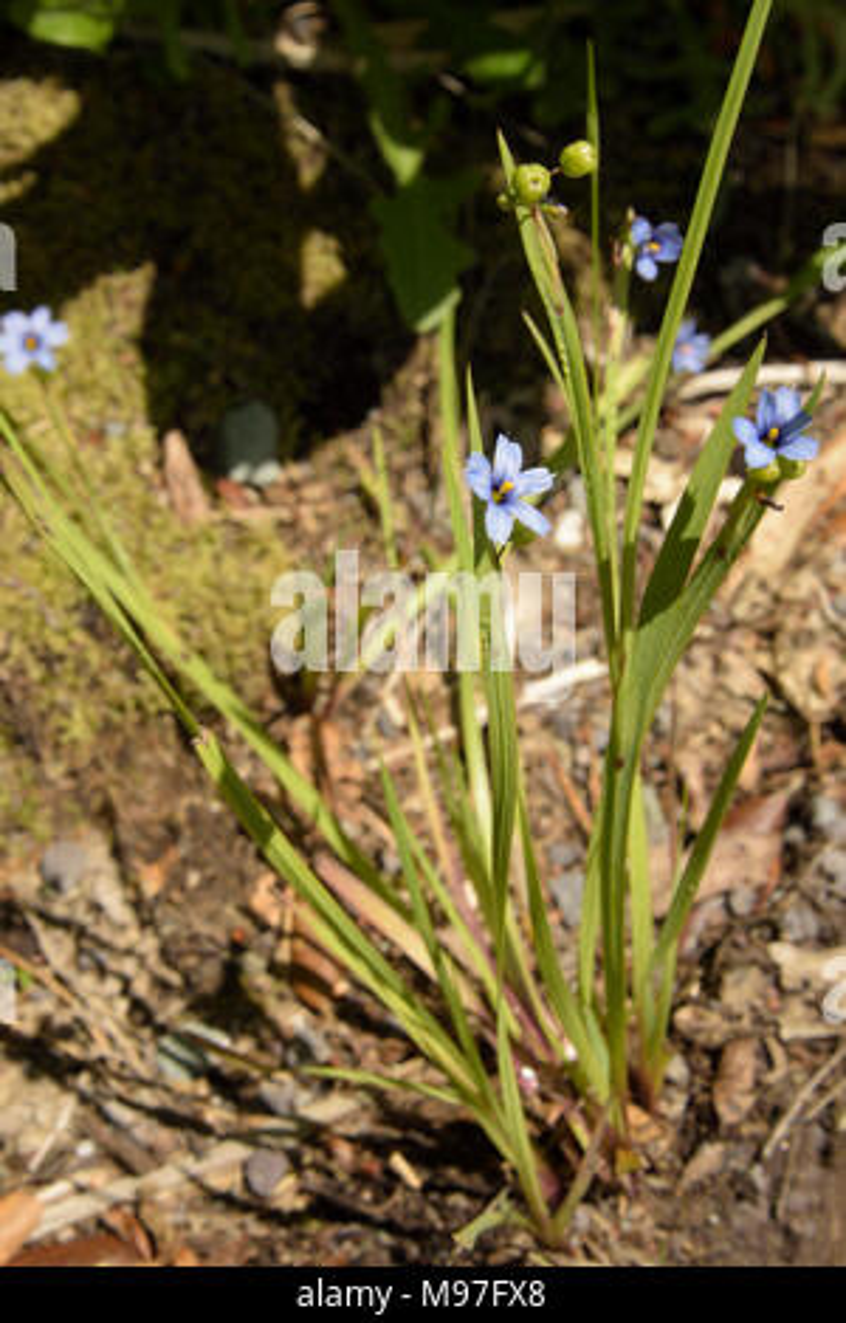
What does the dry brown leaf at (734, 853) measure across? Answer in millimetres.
16mm or so.

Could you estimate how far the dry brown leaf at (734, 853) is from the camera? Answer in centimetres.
Its depth is about 36.2cm.

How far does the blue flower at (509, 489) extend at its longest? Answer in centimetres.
It's about 1.5cm long.

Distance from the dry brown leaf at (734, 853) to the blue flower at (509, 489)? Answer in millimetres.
About 129mm, straight-line.

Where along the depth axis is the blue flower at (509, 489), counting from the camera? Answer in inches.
10.3in.

